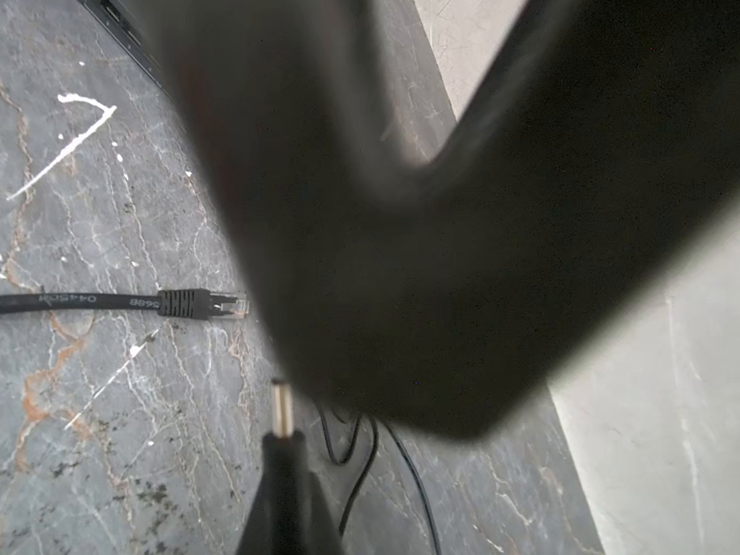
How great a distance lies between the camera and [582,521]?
1.180 ft

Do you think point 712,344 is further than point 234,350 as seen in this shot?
Yes

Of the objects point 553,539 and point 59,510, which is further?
point 553,539

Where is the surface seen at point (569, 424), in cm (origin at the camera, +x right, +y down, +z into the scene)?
(19.5, 14.0, 41.7)

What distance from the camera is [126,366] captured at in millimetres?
133

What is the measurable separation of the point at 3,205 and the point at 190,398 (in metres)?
0.107

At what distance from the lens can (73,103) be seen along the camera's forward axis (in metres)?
0.149

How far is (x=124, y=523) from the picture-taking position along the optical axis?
11.8 cm

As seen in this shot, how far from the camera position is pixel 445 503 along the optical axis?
0.245 m

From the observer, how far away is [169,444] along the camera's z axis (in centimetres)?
13.7

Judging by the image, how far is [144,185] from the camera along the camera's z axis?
162mm

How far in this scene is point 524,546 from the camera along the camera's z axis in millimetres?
288

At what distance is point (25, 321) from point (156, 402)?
0.191ft

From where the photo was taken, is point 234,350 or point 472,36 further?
point 472,36

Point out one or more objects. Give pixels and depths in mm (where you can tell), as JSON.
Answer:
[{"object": "clear connector", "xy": [230, 304]}, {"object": "plug", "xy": [282, 410], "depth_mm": 61}]

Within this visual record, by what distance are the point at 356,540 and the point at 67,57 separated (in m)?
0.274

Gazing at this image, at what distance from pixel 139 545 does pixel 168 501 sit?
0.052 feet

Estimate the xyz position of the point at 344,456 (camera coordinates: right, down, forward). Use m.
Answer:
(-0.016, 0.093, 0.200)
